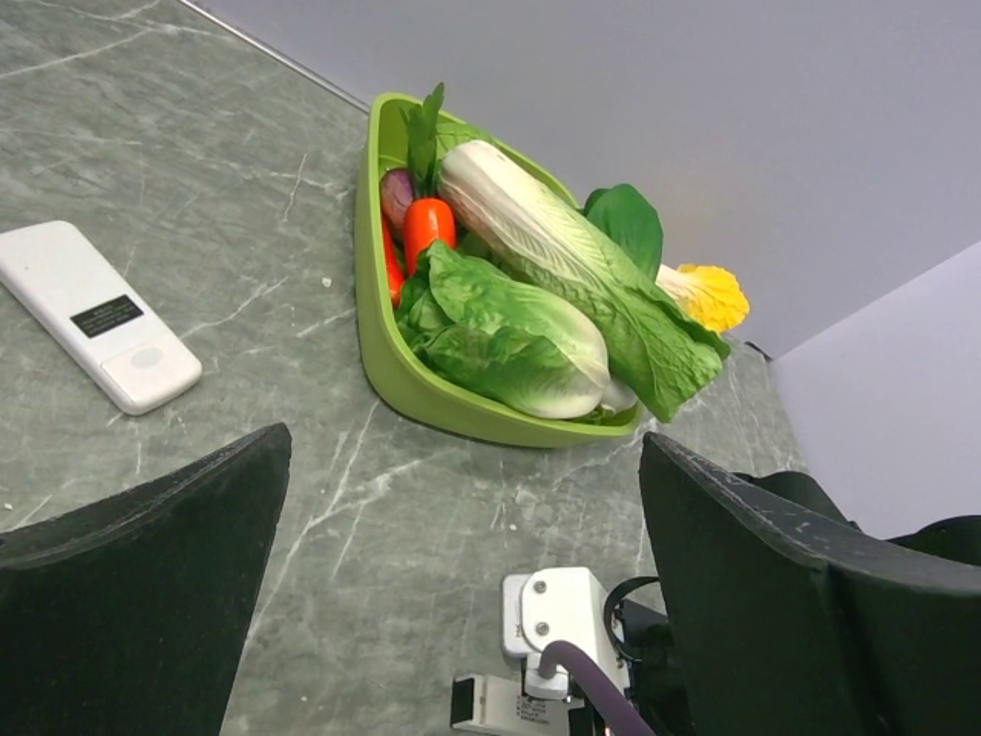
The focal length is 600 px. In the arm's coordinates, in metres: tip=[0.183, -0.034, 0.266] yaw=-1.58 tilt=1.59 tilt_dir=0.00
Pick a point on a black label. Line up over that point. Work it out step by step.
Black label: pixel (97, 321)
Going straight down, the gripper lands at: (176, 665)
Gap right in the picture ≈ -0.110 m
Gap up in the picture ≈ 0.169 m
Picture right, in the arm's axes = (cos(yaw), sin(yaw)) = (cos(-1.58), sin(-1.58)) = (-0.009, -1.000)
Picture up, in the arm's axes = (-sin(yaw), cos(yaw)) = (1.000, -0.009)
Move = gap right × picture right + gap up × picture up = -0.110 × (-0.009, -1.000) + 0.169 × (1.000, -0.009) = (0.170, 0.108) m
Target = tip + move = (0.183, -0.034) + (0.170, 0.108) = (0.353, 0.074) m
Length of the move = √(0.170² + 0.108²) = 0.201 m
Lined up before the move (within 0.02 m)? 0.201 ≥ 0.02, so no
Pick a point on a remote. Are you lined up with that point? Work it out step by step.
Remote: pixel (52, 269)
Going straight down, the gripper lands at: (176, 665)
Gap right in the picture ≈ -0.144 m
Gap up in the picture ≈ 0.194 m
Picture right, in the arm's axes = (cos(yaw), sin(yaw)) = (cos(-1.58), sin(-1.58)) = (-0.009, -1.000)
Picture up, in the arm's axes = (-sin(yaw), cos(yaw)) = (1.000, -0.009)
Move = gap right × picture right + gap up × picture up = -0.144 × (-0.009, -1.000) + 0.194 × (1.000, -0.009) = (0.195, 0.142) m
Target = tip + move = (0.183, -0.034) + (0.195, 0.142) = (0.378, 0.108) m
Length of the move = √(0.195² + 0.142²) = 0.241 m
Lined up (within 0.02 m)? 0.241 ≥ 0.02, so no
